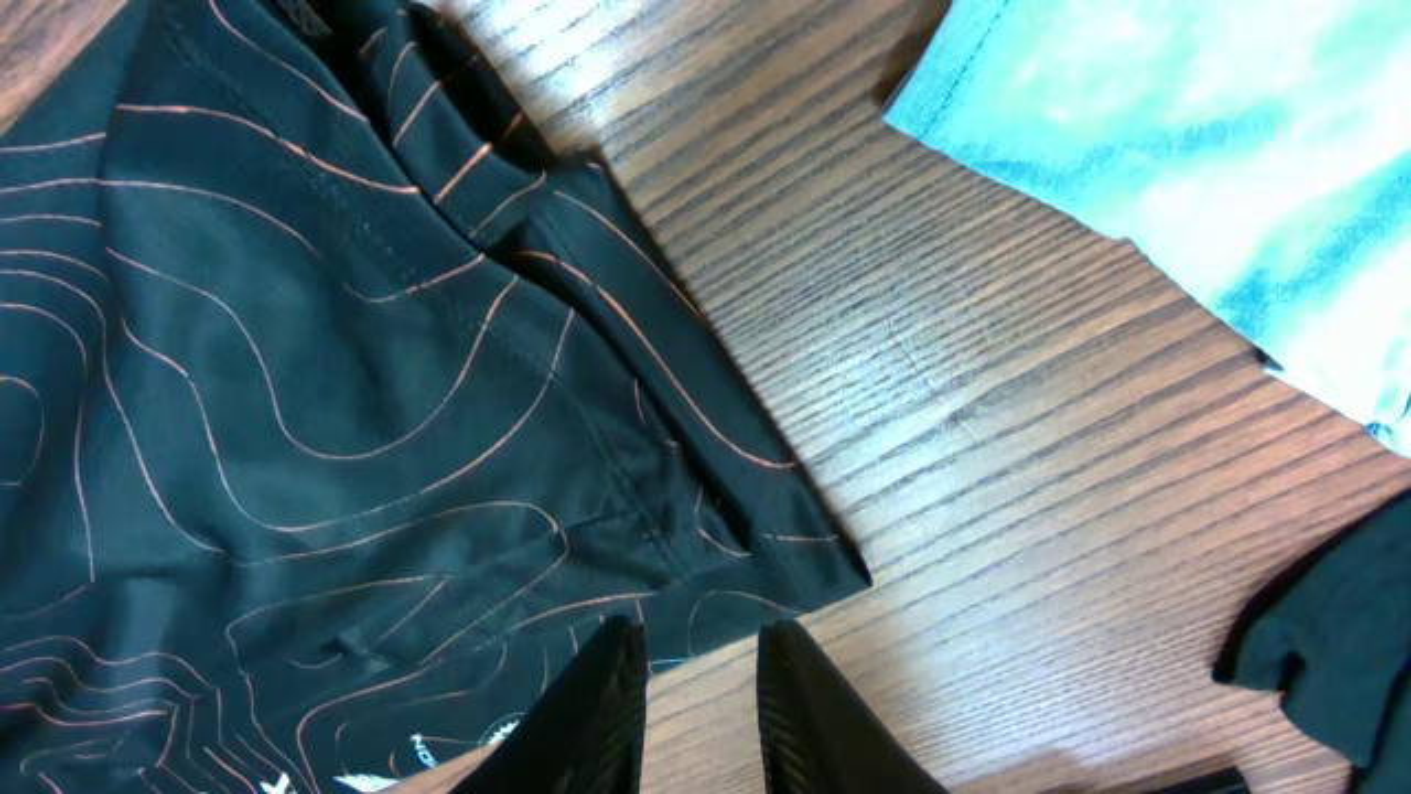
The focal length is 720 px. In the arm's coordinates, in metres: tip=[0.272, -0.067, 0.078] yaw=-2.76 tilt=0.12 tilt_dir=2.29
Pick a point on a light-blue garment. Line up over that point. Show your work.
Light-blue garment: at (1198, 120)
Going straight down, the gripper lands at: (687, 356)
Error right in the image ≈ 0.101 m
Error up in the image ≈ 0.053 m
Image right, in the arm's axes = (cos(yaw), sin(yaw)) = (cos(-2.76), sin(-2.76)) = (-0.928, -0.372)
Image up, in the arm's axes = (-sin(yaw), cos(yaw)) = (0.372, -0.928)
Move = error right × image right + error up × image up = 0.101 × (-0.928, -0.372) + 0.053 × (0.372, -0.928) = (-0.074, -0.087) m
Goal = tip + move = (0.272, -0.067) + (-0.074, -0.087) = (0.198, -0.154) m
Length of the move = √((-0.074)² + (-0.087)²) = 0.114 m
Lined up already (within 0.02 m)? 0.114 ≥ 0.02, so no
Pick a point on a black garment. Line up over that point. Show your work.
Black garment: at (393, 448)
Going straight down, the gripper lands at: (687, 356)
Error right in the image ≈ -0.073 m
Error up in the image ≈ -0.024 m
Image right, in the arm's axes = (cos(yaw), sin(yaw)) = (cos(-2.76), sin(-2.76)) = (-0.928, -0.372)
Image up, in the arm's axes = (-sin(yaw), cos(yaw)) = (0.372, -0.928)
Move = error right × image right + error up × image up = -0.073 × (-0.928, -0.372) + (-0.024) × (0.372, -0.928) = (0.059, 0.049) m
Goal = tip + move = (0.272, -0.067) + (0.059, 0.049) = (0.331, -0.018) m
Length of the move = √(0.059² + 0.049²) = 0.077 m
Lined up already (within 0.02 m)? 0.077 ≥ 0.02, so no
